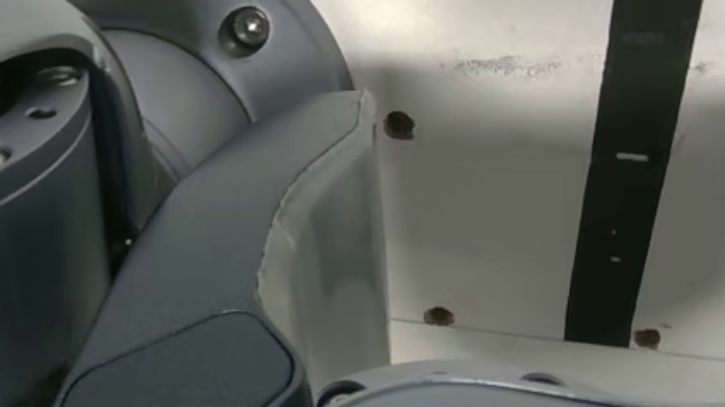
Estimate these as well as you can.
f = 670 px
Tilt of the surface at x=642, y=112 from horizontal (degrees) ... 1°
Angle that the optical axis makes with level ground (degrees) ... 54°
